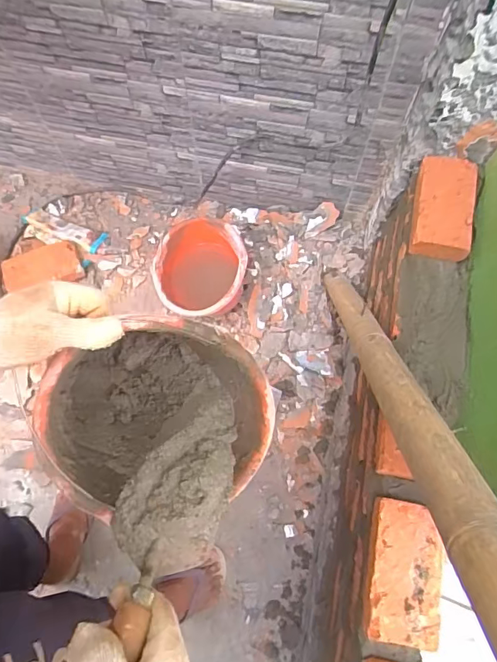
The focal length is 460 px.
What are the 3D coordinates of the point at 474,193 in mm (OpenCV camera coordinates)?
(403, -245, 826)

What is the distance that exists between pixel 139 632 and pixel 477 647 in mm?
2209

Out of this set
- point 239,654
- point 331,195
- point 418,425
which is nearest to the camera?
point 418,425

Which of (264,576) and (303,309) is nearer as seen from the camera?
(264,576)

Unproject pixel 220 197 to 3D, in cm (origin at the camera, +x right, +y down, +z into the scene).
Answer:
(-8.0, -38.3, 133.4)

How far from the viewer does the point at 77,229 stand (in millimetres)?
1326

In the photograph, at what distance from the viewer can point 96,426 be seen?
0.56 metres

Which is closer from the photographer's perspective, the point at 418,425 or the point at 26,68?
the point at 418,425

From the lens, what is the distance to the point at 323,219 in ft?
4.12

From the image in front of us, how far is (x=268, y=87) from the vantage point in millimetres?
938

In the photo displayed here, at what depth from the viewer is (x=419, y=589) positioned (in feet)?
2.23

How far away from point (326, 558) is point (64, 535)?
0.57m

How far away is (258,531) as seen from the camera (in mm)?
1080

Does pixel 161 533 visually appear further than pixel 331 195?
No

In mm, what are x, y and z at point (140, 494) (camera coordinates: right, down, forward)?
(-97, 147, 416)

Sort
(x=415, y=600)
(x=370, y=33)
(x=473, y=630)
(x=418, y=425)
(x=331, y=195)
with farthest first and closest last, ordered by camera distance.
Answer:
1. (x=473, y=630)
2. (x=331, y=195)
3. (x=370, y=33)
4. (x=415, y=600)
5. (x=418, y=425)

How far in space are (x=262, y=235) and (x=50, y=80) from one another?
0.62m

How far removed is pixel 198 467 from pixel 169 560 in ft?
0.30

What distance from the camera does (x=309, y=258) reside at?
1248mm

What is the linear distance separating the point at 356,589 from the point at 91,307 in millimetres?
633

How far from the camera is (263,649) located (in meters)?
1.00

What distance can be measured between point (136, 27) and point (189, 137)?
279mm

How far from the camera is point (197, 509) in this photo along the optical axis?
407 mm
